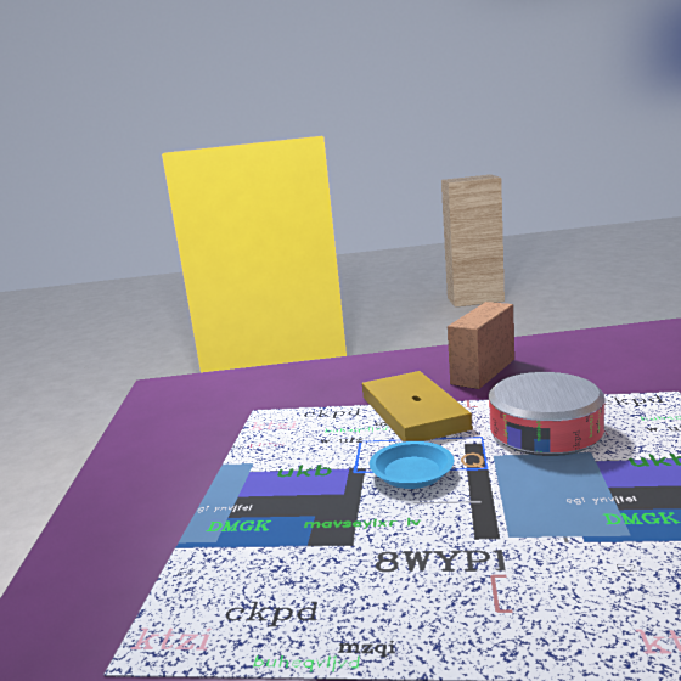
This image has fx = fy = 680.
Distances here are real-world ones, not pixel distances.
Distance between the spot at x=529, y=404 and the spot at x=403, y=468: 10.4 centimetres
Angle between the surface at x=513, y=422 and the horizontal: 89°
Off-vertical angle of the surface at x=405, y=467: 90°
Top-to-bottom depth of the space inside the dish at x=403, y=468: 0.7 centimetres
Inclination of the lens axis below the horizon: 18°
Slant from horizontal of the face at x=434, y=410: 0°
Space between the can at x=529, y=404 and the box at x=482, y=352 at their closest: 5.9 centimetres
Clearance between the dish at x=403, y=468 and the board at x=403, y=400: 1.2 centimetres
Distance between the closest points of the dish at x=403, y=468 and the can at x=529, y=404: 4.4 centimetres
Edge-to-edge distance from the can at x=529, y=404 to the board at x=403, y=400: 1.3 centimetres
